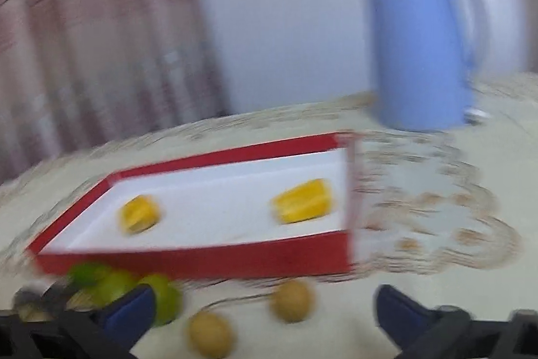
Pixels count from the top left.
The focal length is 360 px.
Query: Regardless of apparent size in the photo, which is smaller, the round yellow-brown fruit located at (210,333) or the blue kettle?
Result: round yellow-brown fruit
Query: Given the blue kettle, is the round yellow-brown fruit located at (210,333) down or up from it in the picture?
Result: down
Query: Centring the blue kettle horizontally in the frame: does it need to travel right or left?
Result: left
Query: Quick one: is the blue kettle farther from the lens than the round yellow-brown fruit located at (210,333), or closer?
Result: farther
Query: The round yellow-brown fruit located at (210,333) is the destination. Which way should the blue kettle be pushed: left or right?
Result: left
